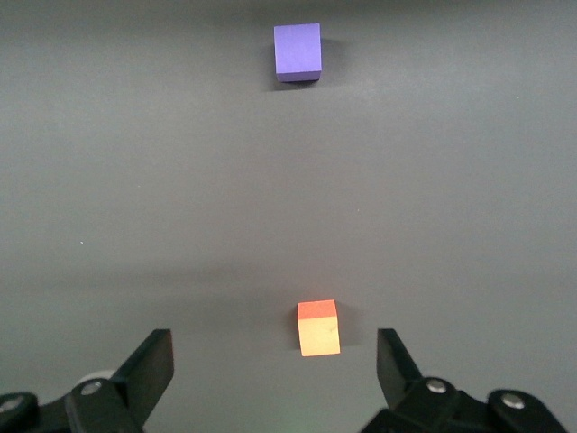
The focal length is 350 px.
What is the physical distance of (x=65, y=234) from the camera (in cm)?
58.3

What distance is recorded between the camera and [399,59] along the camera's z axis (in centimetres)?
51.5

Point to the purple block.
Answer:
(297, 51)

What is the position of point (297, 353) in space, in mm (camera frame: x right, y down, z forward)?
(12, 236, 608)

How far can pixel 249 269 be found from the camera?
58.3 centimetres

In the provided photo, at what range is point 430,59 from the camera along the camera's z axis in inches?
20.21

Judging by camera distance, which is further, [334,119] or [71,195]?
[71,195]

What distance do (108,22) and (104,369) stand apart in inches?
22.97

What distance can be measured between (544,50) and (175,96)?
1.811 feet

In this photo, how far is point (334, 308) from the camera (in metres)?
0.56

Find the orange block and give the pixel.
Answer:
(317, 328)

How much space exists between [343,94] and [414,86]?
107 millimetres

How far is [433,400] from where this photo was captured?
0.322ft

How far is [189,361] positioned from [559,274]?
2.106 ft

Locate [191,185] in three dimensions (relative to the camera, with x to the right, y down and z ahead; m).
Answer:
(-0.159, -0.052, 0.560)

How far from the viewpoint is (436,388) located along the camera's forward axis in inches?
4.05

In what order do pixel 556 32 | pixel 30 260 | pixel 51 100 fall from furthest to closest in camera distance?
1. pixel 30 260
2. pixel 51 100
3. pixel 556 32

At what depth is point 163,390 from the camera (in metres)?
0.14

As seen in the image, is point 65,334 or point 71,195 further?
point 65,334
